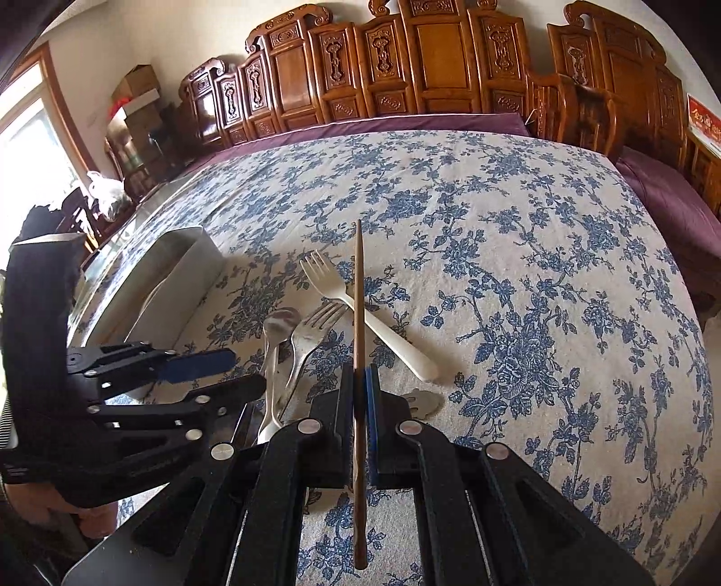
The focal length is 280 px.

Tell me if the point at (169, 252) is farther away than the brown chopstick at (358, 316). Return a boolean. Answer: true
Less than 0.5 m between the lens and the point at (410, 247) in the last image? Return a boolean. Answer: true
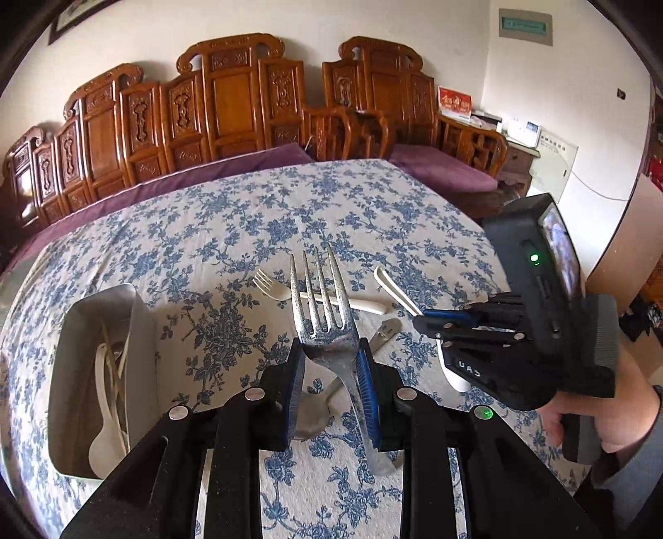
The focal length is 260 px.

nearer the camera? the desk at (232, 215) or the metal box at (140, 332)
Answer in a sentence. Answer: From the camera's viewpoint, the closer of the desk at (232, 215) and the metal box at (140, 332) is the metal box.
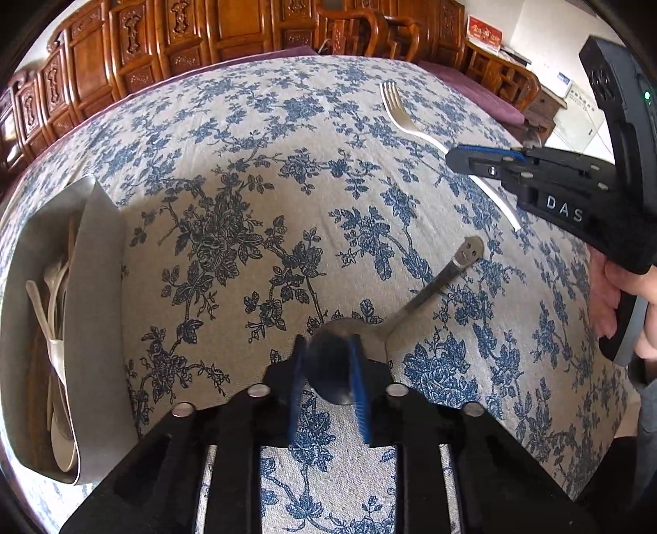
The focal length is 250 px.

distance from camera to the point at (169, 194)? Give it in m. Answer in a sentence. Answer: Along the camera's viewing axis, the point at (169, 194) is 0.174 m out.
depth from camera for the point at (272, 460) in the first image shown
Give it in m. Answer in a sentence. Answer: The scene depth at the point at (272, 460) in the first image shown is 0.063 m.
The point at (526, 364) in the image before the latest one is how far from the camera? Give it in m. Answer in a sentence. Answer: Judging by eye, the point at (526, 364) in the image before the latest one is 0.107 m from the camera.
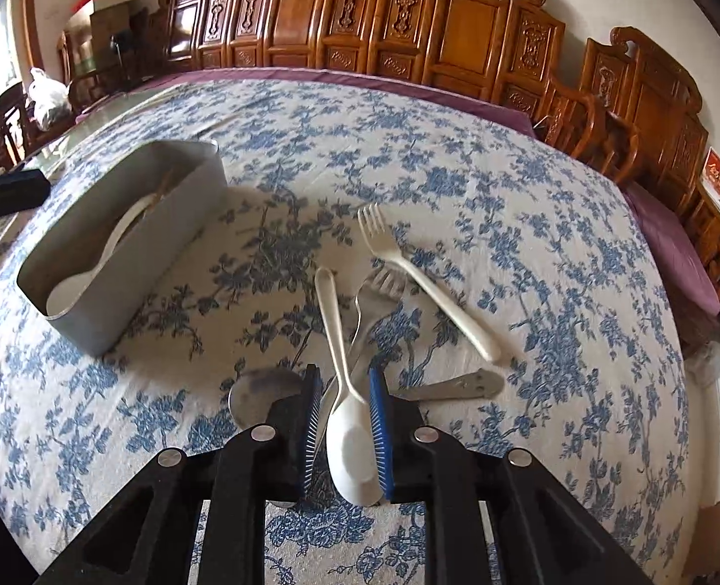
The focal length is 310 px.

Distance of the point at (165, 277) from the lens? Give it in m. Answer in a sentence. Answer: Judging by eye, the point at (165, 277) is 0.208 m from the camera.
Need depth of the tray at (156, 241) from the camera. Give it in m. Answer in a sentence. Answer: The distance between the lens and the tray at (156, 241) is 0.188 m.
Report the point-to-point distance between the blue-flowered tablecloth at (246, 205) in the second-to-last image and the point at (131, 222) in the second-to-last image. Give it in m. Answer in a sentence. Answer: The straight-line distance between the blue-flowered tablecloth at (246, 205) in the second-to-last image and the point at (131, 222) in the second-to-last image is 0.106 m.
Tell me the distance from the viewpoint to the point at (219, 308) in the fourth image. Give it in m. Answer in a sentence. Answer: The point at (219, 308) in the fourth image has a depth from the camera of 0.197 m.
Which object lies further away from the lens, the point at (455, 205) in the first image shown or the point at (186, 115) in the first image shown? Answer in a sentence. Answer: Of the point at (455, 205) in the first image shown and the point at (186, 115) in the first image shown, the camera is farther from the point at (186, 115) in the first image shown.
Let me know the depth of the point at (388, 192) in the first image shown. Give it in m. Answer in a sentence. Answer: Relative to the camera, the point at (388, 192) in the first image shown sits at a depth of 0.324 m.
